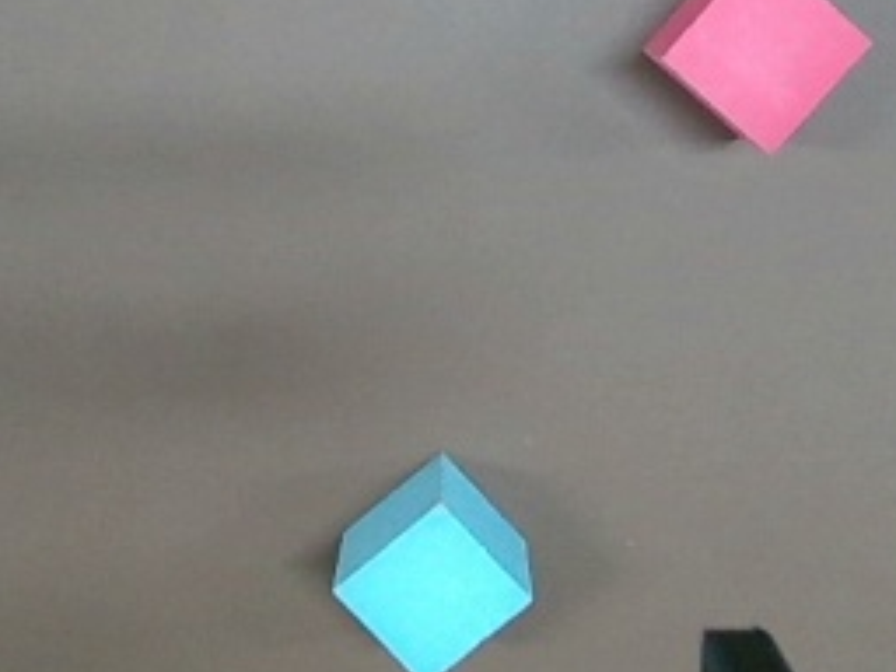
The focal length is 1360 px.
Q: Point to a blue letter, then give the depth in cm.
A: There isn't a blue letter in this view.
